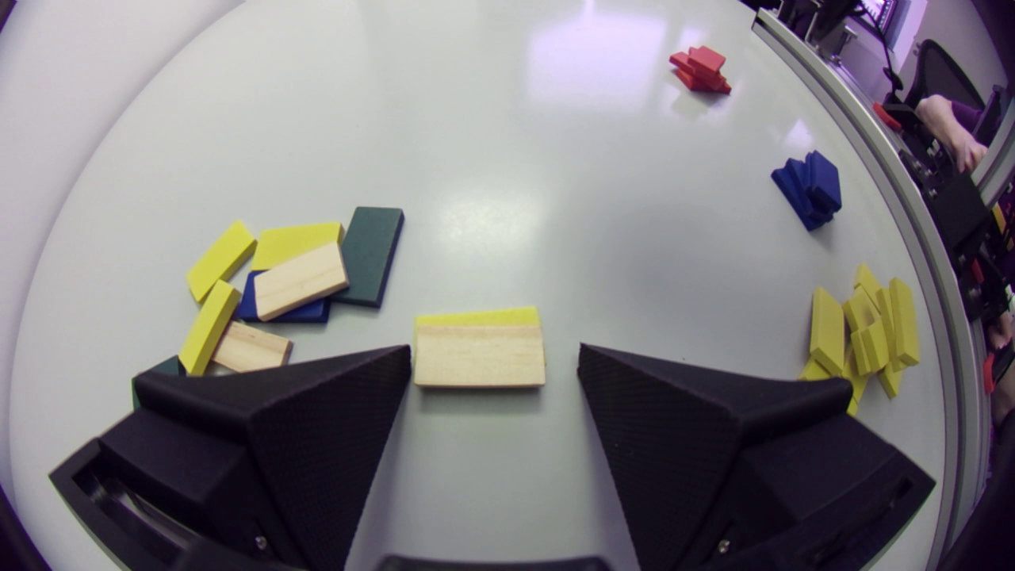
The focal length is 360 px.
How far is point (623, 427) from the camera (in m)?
0.085
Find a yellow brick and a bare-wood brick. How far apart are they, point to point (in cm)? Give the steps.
Yellow brick: pixel (476, 316), depth ≈ 12.3 cm
Bare-wood brick: pixel (479, 359), depth ≈ 11.3 cm
Offset in the image plane ≈ 1.3 cm
Depth offset = 12.3 - 11.3 = 1.0 cm
Total distance = √(offset in the image plane² + depth offset²) = √(1.3² + 1.0²) = 1.6 cm
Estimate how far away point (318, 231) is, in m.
0.137
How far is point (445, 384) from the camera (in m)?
0.107
